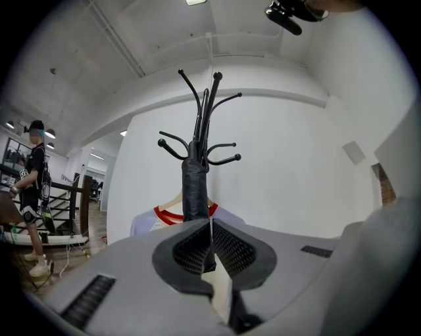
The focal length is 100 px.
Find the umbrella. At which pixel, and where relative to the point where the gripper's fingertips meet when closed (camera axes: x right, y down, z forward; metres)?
(195, 194), offset (-0.043, 0.005, 0.103)

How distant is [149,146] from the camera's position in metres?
0.84

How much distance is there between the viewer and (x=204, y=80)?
93.4 centimetres

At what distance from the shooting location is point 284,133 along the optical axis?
630 mm

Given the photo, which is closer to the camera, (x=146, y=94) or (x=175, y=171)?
(x=175, y=171)

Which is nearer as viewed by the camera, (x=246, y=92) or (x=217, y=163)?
(x=217, y=163)

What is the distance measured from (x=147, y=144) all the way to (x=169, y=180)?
1.546 feet

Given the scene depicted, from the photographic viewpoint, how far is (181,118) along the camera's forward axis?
2.825 feet

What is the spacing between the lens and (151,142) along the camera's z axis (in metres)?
0.85

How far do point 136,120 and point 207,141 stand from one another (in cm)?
111.0

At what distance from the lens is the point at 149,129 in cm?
91.6

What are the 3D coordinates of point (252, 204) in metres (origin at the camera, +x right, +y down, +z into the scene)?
(0.242, 0.219, 0.545)

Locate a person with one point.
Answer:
(33, 189)

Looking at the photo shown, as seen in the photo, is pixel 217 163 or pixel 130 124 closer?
pixel 217 163

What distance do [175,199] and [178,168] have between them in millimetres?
405

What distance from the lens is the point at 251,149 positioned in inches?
25.30

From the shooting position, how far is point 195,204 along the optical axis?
0.665 ft

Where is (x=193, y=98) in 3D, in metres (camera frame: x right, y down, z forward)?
(-0.184, -0.724, 0.907)

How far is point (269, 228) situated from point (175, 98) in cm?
139.8
